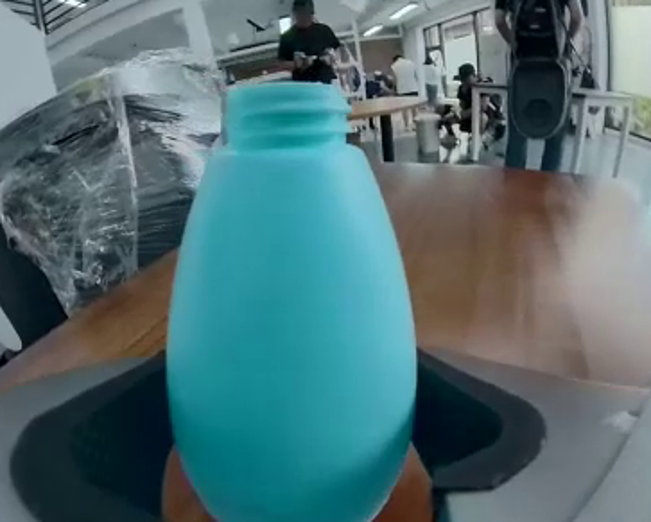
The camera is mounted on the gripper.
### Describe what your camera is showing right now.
A teal bottle without a cap fills the middle of the view in front of a wooden table, with a plastic-wrapped object on the left and people standing in a bright room behind.

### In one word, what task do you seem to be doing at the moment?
Grasping

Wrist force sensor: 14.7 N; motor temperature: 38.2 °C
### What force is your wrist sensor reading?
14.7 N

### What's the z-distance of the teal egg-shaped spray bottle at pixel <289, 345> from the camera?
5.4 cm.

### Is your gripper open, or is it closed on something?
Closed around a bottle

